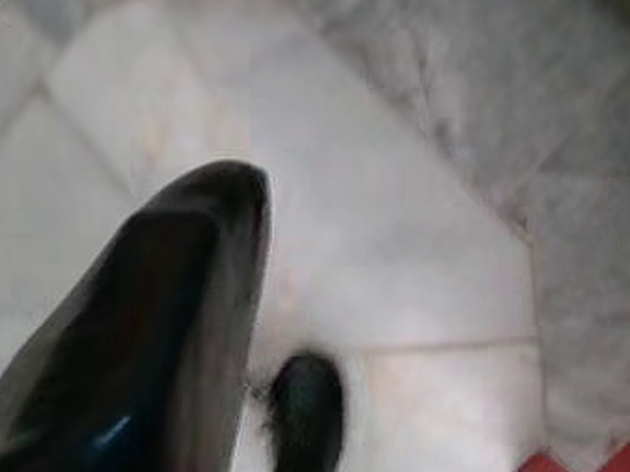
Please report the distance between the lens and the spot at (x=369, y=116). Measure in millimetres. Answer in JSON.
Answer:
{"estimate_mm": 737}
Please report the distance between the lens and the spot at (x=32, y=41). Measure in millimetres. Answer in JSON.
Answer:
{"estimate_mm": 775}
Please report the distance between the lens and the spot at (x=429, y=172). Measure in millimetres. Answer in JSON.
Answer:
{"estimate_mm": 731}
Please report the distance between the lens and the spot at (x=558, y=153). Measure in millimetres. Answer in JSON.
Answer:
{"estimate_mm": 717}
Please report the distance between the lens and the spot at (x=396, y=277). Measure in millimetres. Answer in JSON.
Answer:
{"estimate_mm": 736}
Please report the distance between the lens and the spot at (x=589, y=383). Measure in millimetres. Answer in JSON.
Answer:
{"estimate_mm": 718}
